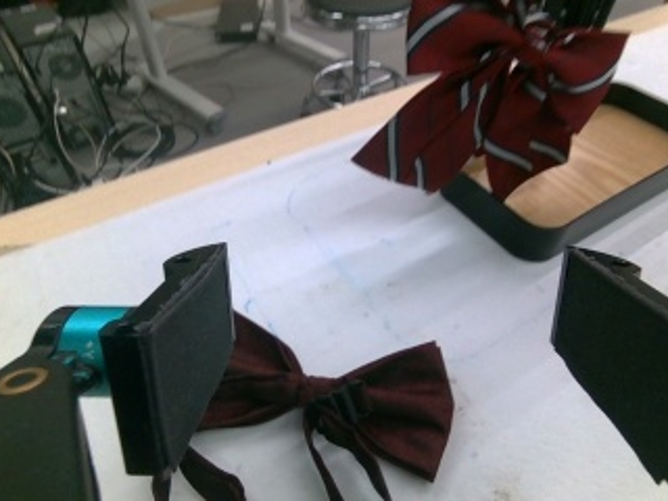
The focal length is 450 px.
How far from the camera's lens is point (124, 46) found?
1876 millimetres

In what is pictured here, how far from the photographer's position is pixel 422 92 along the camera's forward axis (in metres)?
0.225

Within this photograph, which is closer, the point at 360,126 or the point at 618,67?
the point at 360,126

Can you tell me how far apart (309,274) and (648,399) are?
0.684 feet

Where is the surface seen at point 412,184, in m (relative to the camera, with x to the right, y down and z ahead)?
(0.046, -0.038, 0.263)

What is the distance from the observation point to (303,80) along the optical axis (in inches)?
69.04

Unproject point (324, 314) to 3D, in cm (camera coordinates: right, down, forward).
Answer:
(-0.5, 3.5, 25.1)

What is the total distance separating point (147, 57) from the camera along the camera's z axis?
1.590 metres

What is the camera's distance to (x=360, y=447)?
190mm

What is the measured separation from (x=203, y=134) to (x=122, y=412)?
1.551 metres

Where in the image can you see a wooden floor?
(583, 165)

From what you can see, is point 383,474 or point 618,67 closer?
point 383,474

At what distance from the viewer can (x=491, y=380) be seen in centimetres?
22.2

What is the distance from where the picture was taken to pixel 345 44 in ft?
6.156

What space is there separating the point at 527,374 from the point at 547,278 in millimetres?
69

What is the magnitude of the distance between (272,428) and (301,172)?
0.191 meters

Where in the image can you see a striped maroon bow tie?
[502, 72]

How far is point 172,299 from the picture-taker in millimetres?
75

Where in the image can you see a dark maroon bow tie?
(366,401)

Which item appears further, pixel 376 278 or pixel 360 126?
pixel 360 126
